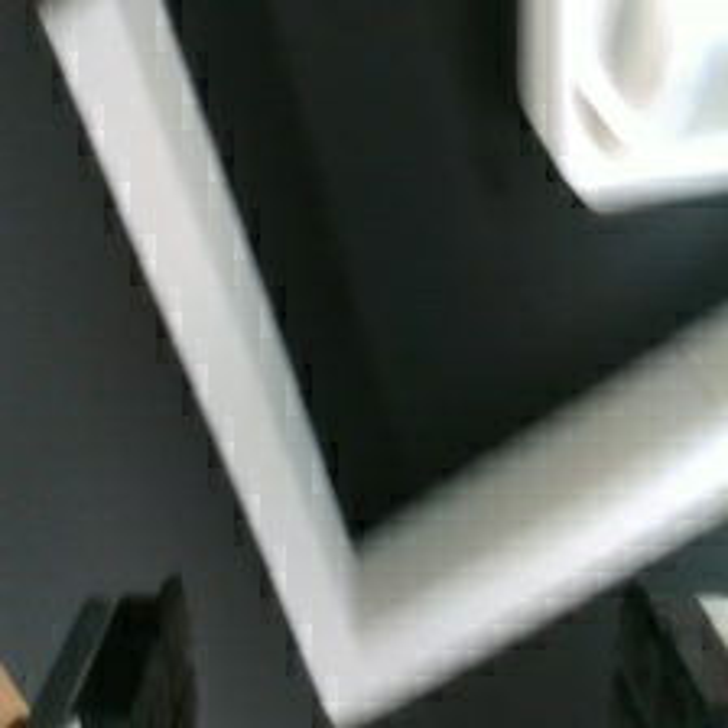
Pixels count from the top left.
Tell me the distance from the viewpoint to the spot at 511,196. About 194 mm.
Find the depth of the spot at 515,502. About 213 mm.
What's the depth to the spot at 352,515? 233 mm or so.
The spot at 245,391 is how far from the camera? Its depth is about 176 mm.
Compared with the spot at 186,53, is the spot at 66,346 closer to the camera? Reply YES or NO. NO
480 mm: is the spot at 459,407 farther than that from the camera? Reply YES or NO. NO
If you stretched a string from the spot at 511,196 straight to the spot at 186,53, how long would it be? They're about 119 mm apart.
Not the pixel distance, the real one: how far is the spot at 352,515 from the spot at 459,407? ~56 mm
